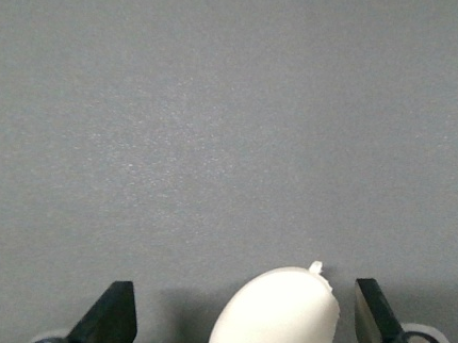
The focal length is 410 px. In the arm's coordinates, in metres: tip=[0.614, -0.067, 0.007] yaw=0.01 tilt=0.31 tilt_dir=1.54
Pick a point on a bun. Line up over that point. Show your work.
Bun: pixel (272, 338)
Spot straight below the gripper: (246, 309)
Error right in the image ~ 0.010 m
Error up in the image ~ -0.008 m
Image right, in the arm's axes = (cos(yaw), sin(yaw)) = (cos(0.01), sin(0.01)) = (1.000, 0.010)
Image up, in the arm's axes = (-sin(yaw), cos(yaw)) = (-0.010, 1.000)
Move = error right * image right + error up * image up = 0.010 * (1.000, 0.010) + (-0.008) * (-0.010, 1.000) = (0.010, -0.008) m
Goal = tip + move = (0.614, -0.067) + (0.010, -0.008) = (0.624, -0.075) m
Distance to move = sqrt(0.010**2 + (-0.008)**2) = 0.013 m
Already lined up (within 0.02 m)? 0.013 < 0.02, so yes
